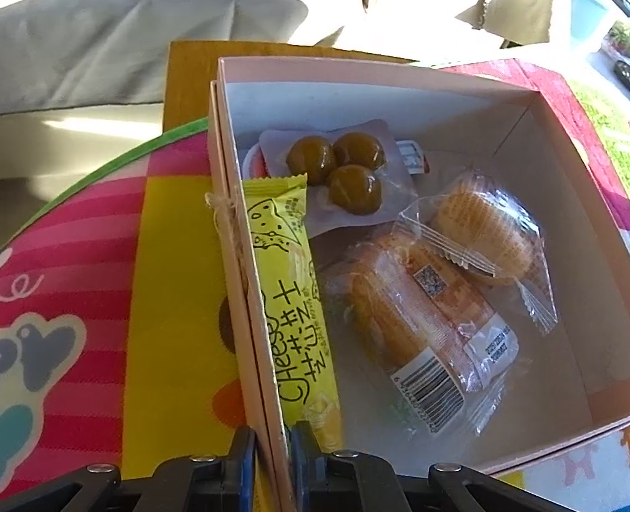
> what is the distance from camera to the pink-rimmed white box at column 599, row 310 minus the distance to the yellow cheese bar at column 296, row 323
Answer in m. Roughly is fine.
Approx. 0.04 m.
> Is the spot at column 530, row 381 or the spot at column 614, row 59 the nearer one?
The spot at column 530, row 381.
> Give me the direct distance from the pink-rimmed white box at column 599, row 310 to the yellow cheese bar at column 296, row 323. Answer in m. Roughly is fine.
Approx. 0.17 m.
